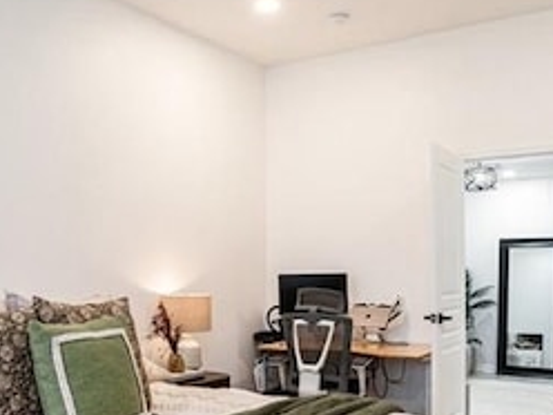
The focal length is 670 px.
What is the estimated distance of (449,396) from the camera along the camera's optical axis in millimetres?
4899

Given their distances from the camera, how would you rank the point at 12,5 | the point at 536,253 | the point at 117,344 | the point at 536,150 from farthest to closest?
1. the point at 536,253
2. the point at 536,150
3. the point at 12,5
4. the point at 117,344

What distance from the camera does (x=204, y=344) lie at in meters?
4.88

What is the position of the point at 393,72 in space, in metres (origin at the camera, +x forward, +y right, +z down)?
(5.39, 0.87, -1.00)

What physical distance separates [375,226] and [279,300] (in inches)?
37.9

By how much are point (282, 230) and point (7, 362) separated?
3.58 metres

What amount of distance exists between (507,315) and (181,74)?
17.9 ft

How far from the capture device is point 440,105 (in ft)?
17.1

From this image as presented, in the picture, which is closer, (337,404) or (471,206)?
(337,404)

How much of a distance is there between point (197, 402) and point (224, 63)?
3.22 meters

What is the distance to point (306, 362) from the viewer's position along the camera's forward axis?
4.11 metres

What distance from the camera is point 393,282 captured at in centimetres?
524

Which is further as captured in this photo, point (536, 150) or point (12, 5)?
point (536, 150)

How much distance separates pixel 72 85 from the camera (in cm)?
400

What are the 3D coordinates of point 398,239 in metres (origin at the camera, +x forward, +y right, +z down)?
(5.26, 0.92, 0.27)

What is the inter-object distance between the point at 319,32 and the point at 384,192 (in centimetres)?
128

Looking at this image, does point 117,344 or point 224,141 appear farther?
point 224,141

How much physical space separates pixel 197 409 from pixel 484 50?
3.56m

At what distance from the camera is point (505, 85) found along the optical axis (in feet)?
16.4

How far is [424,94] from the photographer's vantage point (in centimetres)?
527

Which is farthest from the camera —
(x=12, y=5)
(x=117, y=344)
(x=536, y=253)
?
(x=536, y=253)

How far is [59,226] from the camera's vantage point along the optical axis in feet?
12.5

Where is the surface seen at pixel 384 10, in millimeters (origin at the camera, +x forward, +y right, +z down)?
(4744, 698, -1276)
